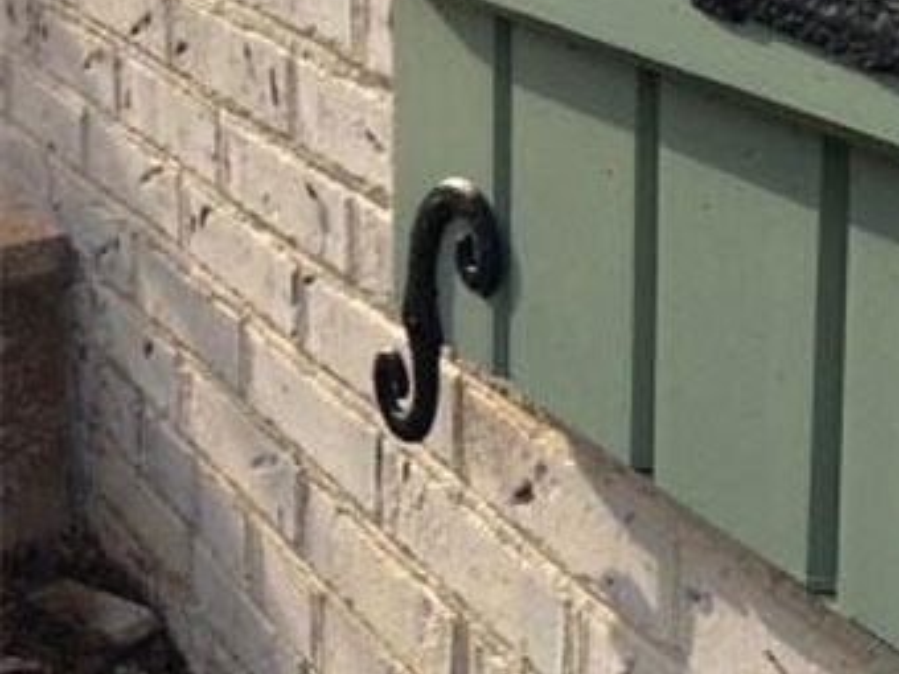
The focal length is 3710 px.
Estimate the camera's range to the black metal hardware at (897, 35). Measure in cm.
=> 137.5 cm, roughly.
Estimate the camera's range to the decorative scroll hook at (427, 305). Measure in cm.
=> 173.9 cm, roughly.
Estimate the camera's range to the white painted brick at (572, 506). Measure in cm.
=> 176.6 cm, roughly.
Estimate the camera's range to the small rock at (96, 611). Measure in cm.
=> 248.0 cm, roughly.
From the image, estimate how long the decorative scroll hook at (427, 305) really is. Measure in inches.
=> Estimated 4.8 in.
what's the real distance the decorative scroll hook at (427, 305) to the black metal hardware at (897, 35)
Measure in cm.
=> approx 43.3 cm
